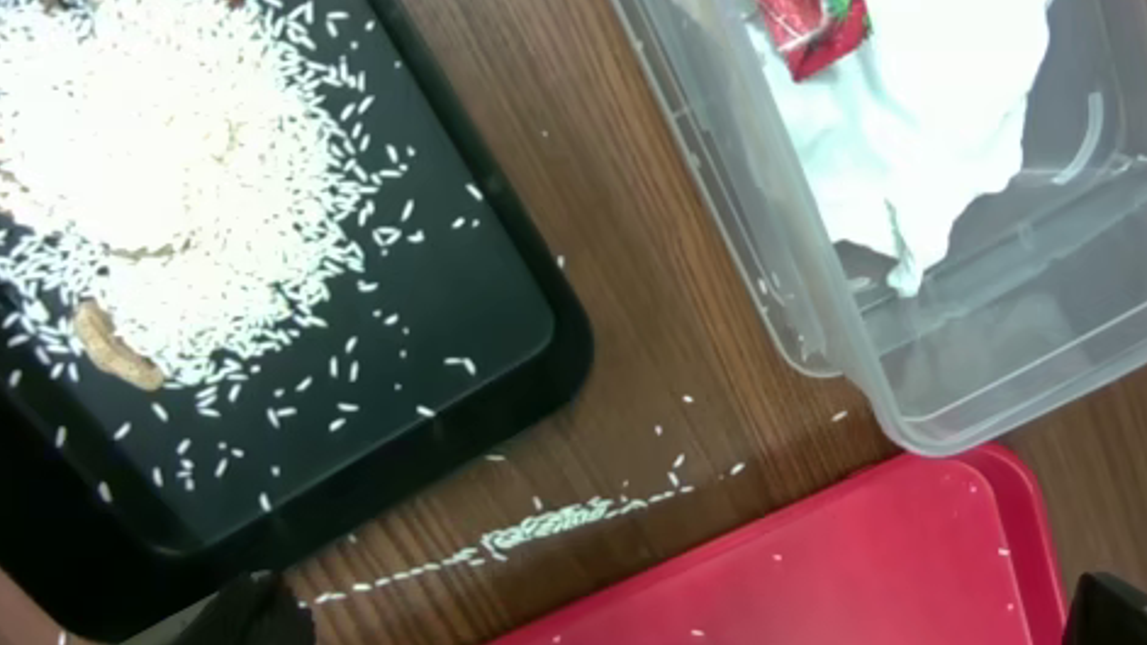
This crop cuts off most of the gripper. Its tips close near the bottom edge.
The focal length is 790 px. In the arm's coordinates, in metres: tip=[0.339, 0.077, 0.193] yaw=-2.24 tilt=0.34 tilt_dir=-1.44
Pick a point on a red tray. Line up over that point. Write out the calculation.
Red tray: pixel (836, 641)
Going straight down, the gripper lands at: (552, 310)
Gap right in the image ≈ 0.121 m
Gap up in the image ≈ -0.155 m
Image right, in the arm's axes = (cos(yaw), sin(yaw)) = (cos(-2.24), sin(-2.24)) = (-0.620, -0.784)
Image up, in the arm's axes = (-sin(yaw), cos(yaw)) = (0.784, -0.620)
Move = gap right · image right + gap up · image up = 0.121 · (-0.620, -0.784) + (-0.155) · (0.784, -0.620) = (-0.197, 0.001) m
Goal = tip + move = (0.339, 0.077) + (-0.197, 0.001) = (0.142, 0.078) m
Length of the move = √((-0.197)² + 0.001²) = 0.197 m
Lined up already (within 0.02 m)? 0.197 ≥ 0.02, so no
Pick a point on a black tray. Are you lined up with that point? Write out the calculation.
Black tray: pixel (132, 556)
Going straight down, the gripper lands at: (552, 310)
Gap right in the image ≈ -0.148 m
Gap up in the image ≈ -0.081 m
Image right, in the arm's axes = (cos(yaw), sin(yaw)) = (cos(-2.24), sin(-2.24)) = (-0.620, -0.784)
Image up, in the arm's axes = (-sin(yaw), cos(yaw)) = (0.784, -0.620)
Move = gap right · image right + gap up · image up = -0.148 · (-0.620, -0.784) + (-0.081) · (0.784, -0.620) = (0.028, 0.166) m
Goal = tip + move = (0.339, 0.077) + (0.028, 0.166) = (0.367, 0.243) m
Length of the move = √(0.028² + 0.166²) = 0.168 m
Lined up (within 0.02 m)? 0.168 ≥ 0.02, so no
